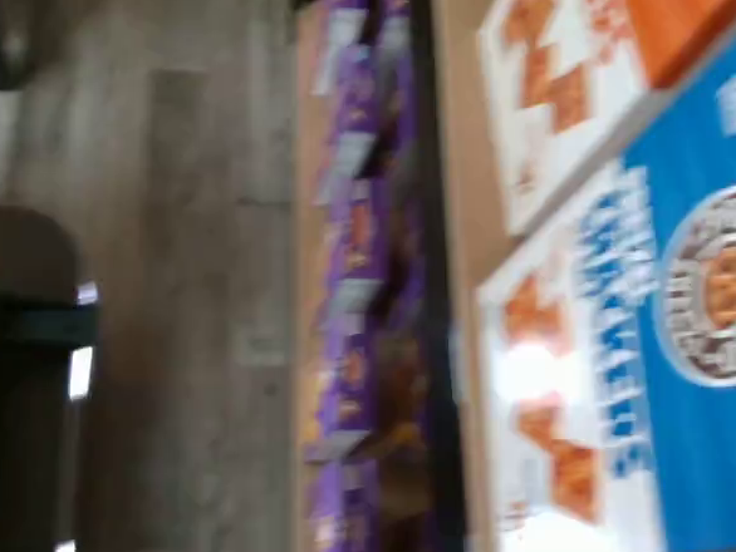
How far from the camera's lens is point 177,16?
4.416 ft

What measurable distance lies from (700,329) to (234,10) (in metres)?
1.301

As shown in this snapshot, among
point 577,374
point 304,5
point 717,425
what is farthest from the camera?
point 304,5

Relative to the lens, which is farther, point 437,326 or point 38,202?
point 38,202

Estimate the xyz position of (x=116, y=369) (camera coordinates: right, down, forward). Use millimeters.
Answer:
(-353, 131, 1067)

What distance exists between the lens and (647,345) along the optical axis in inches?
9.72

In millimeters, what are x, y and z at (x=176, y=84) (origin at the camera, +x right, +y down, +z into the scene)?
(-320, -320, 1284)

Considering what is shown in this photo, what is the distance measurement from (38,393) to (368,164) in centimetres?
60.1

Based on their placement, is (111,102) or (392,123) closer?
(392,123)

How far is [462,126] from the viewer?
0.451 m

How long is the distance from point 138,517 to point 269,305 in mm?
348

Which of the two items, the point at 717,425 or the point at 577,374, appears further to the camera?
the point at 577,374

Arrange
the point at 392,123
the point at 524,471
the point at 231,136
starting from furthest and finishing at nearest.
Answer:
1. the point at 231,136
2. the point at 392,123
3. the point at 524,471

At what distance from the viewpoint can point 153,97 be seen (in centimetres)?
126.3

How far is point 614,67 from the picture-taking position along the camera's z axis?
0.326m

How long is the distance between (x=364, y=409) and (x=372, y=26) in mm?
567

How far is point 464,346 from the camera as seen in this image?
15.43 inches

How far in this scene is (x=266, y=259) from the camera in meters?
1.182

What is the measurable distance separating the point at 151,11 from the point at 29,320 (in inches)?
31.92

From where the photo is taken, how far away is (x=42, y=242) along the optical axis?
0.768 meters

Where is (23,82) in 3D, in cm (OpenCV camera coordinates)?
(-54.5, -30.6, 121.9)

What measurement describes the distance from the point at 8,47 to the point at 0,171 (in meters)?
0.232

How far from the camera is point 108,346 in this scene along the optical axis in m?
1.077
